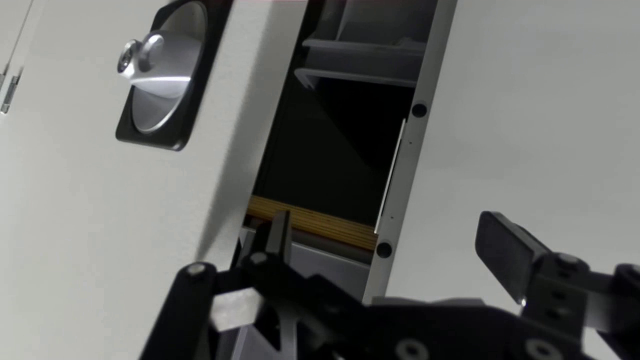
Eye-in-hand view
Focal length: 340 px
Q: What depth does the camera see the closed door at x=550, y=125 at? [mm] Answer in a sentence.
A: Along the camera's viewing axis, the closed door at x=550, y=125 is 300 mm out.
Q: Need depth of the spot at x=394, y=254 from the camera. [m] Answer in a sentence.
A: The spot at x=394, y=254 has a depth from the camera of 0.324 m.
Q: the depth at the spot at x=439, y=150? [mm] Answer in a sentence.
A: From the lens, the spot at x=439, y=150 is about 327 mm away.
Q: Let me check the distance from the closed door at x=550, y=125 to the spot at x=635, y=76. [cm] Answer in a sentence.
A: The actual distance between the closed door at x=550, y=125 and the spot at x=635, y=76 is close to 7.4 cm.
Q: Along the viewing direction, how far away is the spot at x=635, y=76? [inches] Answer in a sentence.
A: The z-distance from the camera to the spot at x=635, y=76 is 11.3 in.
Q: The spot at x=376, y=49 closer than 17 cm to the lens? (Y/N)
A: N.
